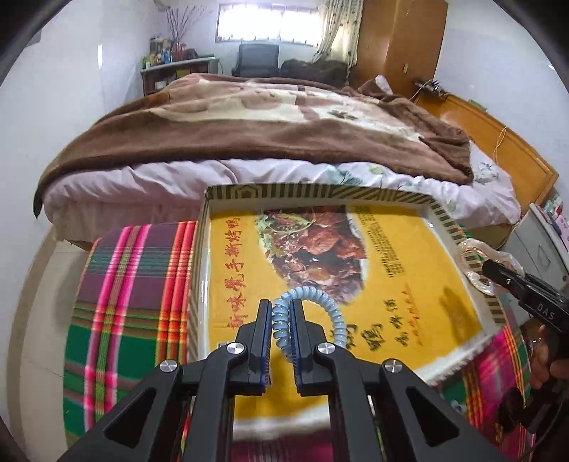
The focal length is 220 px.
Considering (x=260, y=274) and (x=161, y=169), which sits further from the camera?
(x=161, y=169)

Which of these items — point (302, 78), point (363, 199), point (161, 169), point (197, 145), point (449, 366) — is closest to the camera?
point (449, 366)

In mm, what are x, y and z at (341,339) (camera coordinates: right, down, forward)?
(36, 54, 118)

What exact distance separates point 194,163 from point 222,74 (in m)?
2.159

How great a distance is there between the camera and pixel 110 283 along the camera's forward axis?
0.172 meters

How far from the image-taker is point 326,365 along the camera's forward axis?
0.073 meters

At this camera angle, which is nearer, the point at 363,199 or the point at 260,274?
the point at 260,274

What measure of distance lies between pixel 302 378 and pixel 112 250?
0.798ft

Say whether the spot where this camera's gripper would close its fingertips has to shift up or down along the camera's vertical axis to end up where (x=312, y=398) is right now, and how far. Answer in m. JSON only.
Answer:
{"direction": "down", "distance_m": 0.076}

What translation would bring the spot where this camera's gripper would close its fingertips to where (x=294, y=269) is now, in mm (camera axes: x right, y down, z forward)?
(13, -16, 75)

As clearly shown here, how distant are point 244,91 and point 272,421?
43.87 inches

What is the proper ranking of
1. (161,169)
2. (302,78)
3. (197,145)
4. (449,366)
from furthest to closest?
(302,78)
(197,145)
(161,169)
(449,366)

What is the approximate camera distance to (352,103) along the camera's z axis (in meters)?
1.066

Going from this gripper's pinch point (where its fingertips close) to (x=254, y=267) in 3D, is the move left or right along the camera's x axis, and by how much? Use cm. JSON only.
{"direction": "left", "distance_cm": 2.5}

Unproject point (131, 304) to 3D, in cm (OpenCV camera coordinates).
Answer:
(-14.0, 5.2, 16.4)

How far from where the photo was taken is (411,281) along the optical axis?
0.688ft

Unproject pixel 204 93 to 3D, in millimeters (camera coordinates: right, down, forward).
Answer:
(-321, -645, 698)

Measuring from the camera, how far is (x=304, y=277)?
7.90 inches

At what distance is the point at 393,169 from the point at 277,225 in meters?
0.460

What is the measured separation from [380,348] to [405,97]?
2145 mm

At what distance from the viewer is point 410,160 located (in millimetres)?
599

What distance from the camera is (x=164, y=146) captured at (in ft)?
1.322

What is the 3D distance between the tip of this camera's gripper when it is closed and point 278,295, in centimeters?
5.7

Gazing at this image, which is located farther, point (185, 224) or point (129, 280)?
point (185, 224)

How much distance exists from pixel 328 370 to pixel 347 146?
0.598 metres

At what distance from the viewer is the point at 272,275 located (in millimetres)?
199

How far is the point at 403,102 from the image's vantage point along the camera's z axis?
1.126 m
